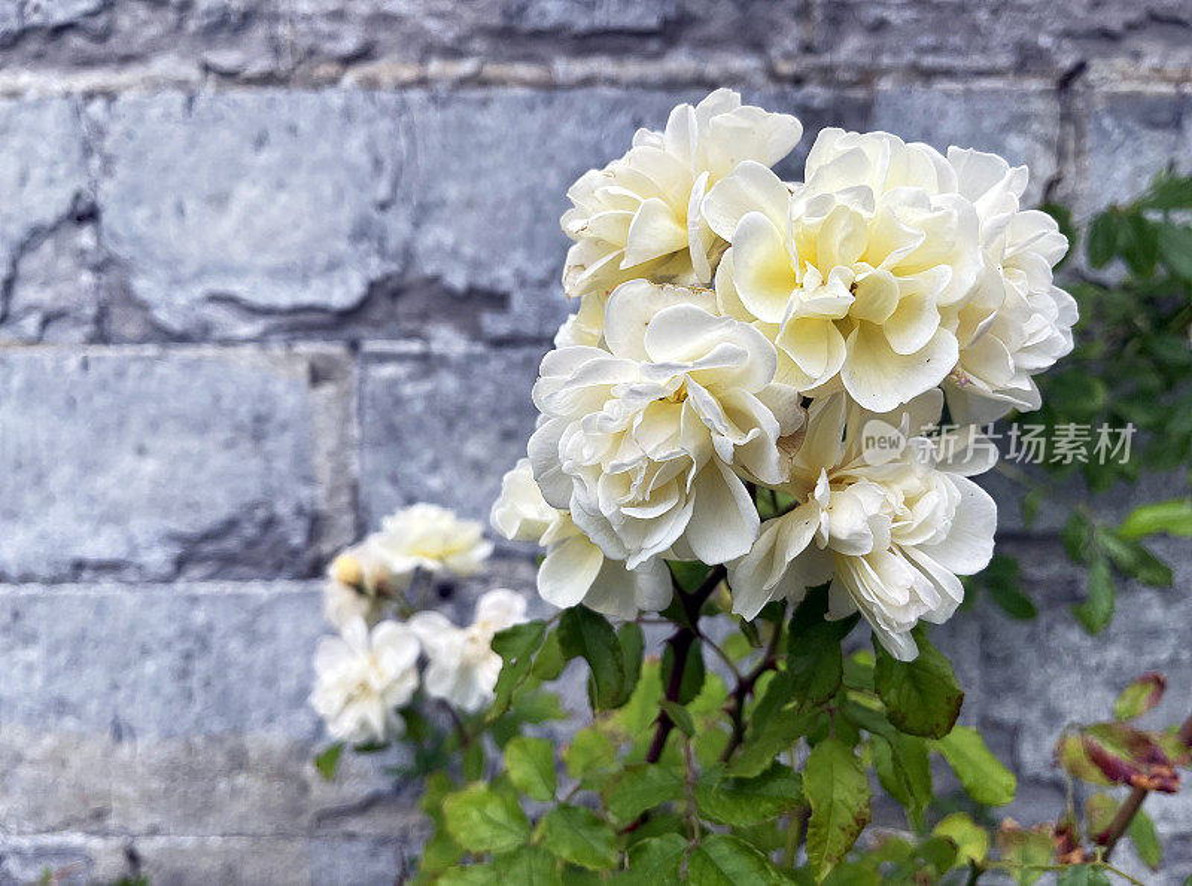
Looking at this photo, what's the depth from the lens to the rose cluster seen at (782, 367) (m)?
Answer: around 0.26 meters
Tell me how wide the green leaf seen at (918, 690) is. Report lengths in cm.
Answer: around 2 centimeters
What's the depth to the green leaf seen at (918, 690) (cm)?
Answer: around 29 centimeters
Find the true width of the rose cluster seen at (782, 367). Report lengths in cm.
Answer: around 16 centimeters
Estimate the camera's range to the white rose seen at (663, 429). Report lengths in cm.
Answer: around 25 centimeters
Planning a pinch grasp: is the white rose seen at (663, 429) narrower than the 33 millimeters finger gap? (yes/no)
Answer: no
